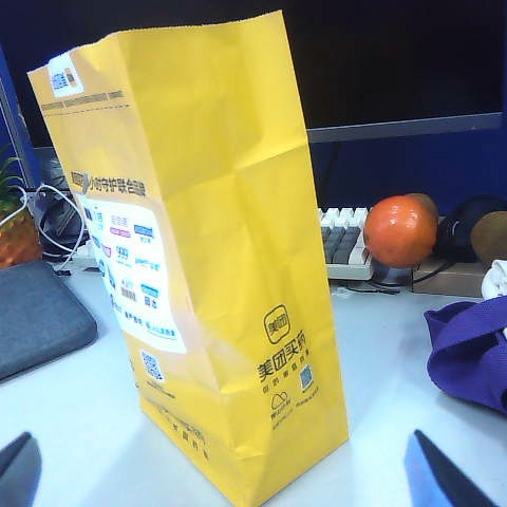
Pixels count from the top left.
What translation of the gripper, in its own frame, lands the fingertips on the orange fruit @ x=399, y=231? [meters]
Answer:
right 0.139 m, down 0.164 m, forward 0.381 m
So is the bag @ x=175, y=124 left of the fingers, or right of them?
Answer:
left
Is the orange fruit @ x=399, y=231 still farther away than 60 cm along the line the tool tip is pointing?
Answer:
no
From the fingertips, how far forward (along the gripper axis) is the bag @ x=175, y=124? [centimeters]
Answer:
roughly 15.3 cm
